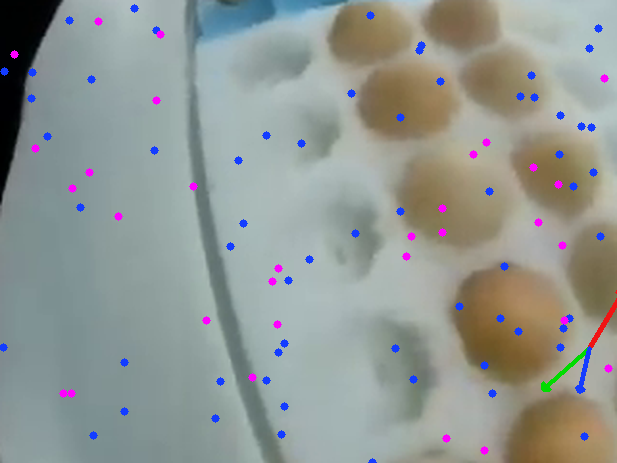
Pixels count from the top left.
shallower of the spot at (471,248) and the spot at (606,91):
spot at (471,248)
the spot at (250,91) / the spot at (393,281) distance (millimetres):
118
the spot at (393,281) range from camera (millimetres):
138
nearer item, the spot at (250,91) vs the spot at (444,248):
spot at (444,248)
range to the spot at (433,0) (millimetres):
208
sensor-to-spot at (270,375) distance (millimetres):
132
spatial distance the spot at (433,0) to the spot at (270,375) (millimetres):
219
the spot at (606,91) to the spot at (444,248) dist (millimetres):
146
